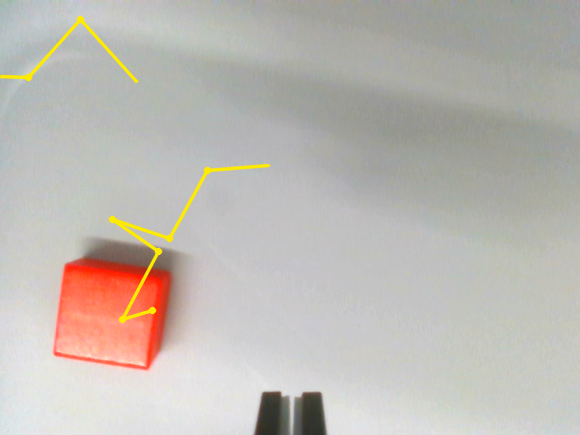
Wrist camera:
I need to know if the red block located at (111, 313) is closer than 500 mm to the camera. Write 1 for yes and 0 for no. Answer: 1
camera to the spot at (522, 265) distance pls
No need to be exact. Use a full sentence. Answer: Looking through the camera, the spot at (522, 265) is about 275 mm away.
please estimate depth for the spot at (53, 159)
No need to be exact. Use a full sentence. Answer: Seen from the camera, the spot at (53, 159) lies at a depth of 274 mm.
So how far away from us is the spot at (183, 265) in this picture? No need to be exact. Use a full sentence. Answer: The distance from the camera to the spot at (183, 265) is 277 mm.
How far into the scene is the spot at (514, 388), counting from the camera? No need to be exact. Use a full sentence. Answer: Seen from the camera, the spot at (514, 388) lies at a depth of 278 mm.
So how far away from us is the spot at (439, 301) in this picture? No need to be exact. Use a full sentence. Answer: In this image, the depth of the spot at (439, 301) is roughly 277 mm.
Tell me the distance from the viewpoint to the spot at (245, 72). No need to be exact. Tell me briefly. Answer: The spot at (245, 72) is at a depth of 270 mm.
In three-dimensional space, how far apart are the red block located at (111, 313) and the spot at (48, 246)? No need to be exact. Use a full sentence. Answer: In the real scene, the red block located at (111, 313) and the spot at (48, 246) are separated by 52 mm, point to point.
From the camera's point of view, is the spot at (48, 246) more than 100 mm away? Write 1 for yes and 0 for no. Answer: 1
